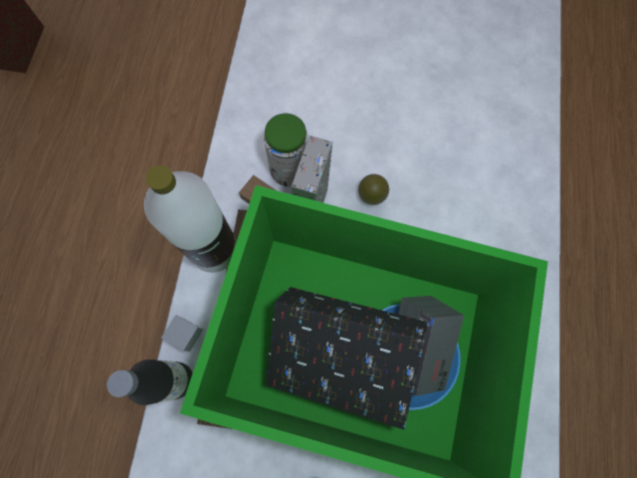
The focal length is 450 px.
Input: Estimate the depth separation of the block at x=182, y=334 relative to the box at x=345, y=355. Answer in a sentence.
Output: My estimate is 0.099 m.
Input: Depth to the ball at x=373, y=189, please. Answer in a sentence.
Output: I'd say 0.797 m.
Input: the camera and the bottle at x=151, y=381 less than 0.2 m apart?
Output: No
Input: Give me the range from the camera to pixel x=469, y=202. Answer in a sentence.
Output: It's about 0.853 m away.
